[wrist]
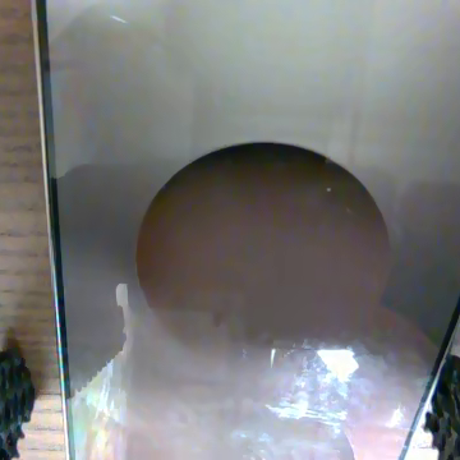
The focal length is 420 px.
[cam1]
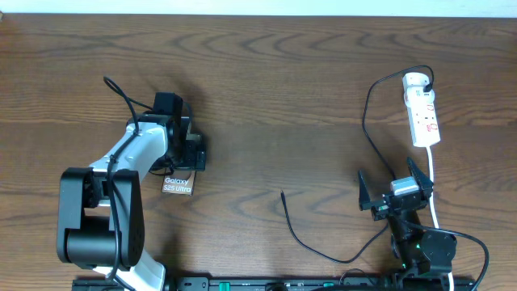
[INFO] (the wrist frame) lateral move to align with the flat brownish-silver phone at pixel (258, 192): right: 0.5 cm
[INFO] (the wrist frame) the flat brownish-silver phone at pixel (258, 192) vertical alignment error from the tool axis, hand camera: up: 4.5 cm
